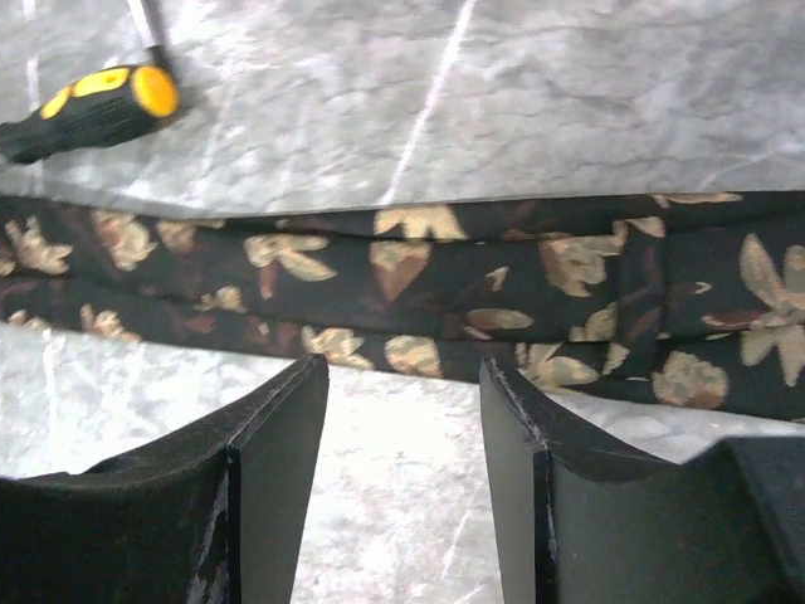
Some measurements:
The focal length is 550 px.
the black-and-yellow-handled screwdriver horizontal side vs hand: left
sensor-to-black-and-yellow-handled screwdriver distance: 19.2 cm
